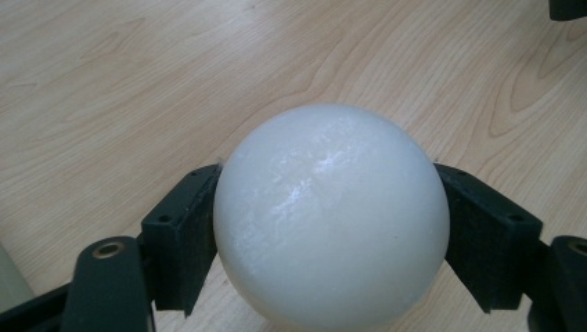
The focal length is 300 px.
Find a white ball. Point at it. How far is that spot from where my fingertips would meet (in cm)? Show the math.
Where the fingertips would meet: pixel (319, 186), depth ≈ 11.4 cm
White ball: pixel (331, 206), depth ≈ 6.9 cm
Ahead = object depth - fingertip depth = 6.9 - 11.4 = -4.5 cm
Right of the fingertips ≈ -0.1 cm
Down from the fingertips ≈ 0.2 cm
Straight-line distance = √(ahead² + right² + down²) = √((-4.5)² + (-0.1)² + 0.2²) = 4.5 cm
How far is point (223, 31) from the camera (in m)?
0.247
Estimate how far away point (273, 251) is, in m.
0.069
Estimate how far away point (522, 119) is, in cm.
19.7
